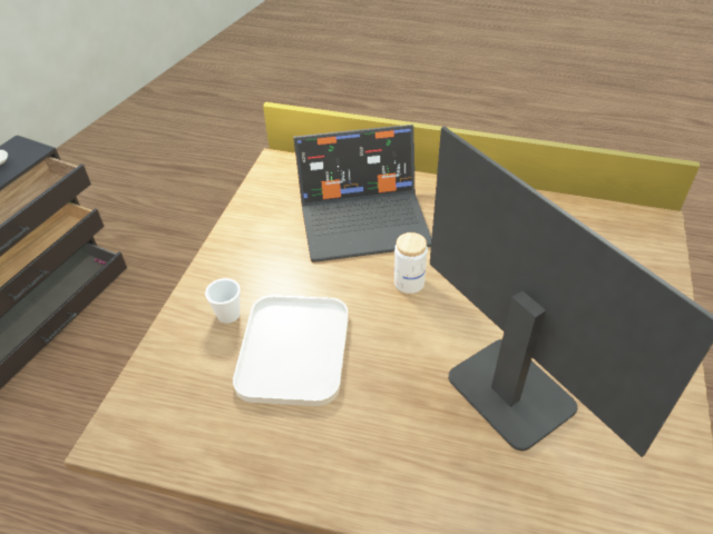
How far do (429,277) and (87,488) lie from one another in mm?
1397

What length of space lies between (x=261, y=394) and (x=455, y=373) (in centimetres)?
39.0

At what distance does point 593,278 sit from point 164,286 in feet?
7.05

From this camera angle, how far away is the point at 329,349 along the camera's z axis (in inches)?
53.14

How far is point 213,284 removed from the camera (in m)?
1.39

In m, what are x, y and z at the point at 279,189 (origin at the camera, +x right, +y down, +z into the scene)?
(-0.208, -0.208, 1.735)

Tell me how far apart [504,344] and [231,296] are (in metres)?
0.61

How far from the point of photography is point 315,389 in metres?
1.28

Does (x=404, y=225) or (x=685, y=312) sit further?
(x=404, y=225)

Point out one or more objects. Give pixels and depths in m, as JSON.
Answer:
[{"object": "monitor", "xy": [557, 310], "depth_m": 1.028}, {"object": "cup", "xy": [224, 294], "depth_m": 1.421}, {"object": "jar", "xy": [410, 263], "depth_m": 1.384}, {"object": "tray", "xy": [292, 350], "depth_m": 1.350}]

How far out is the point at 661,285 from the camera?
0.82 metres

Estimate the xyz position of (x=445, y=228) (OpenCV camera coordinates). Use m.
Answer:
(0.168, -0.073, 1.210)

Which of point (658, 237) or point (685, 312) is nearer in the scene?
point (685, 312)

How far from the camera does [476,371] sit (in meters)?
1.29

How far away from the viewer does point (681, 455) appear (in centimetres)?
116.4

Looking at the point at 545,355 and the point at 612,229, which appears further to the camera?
the point at 612,229

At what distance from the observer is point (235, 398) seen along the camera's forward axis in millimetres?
1274

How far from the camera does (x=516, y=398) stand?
1.22 m
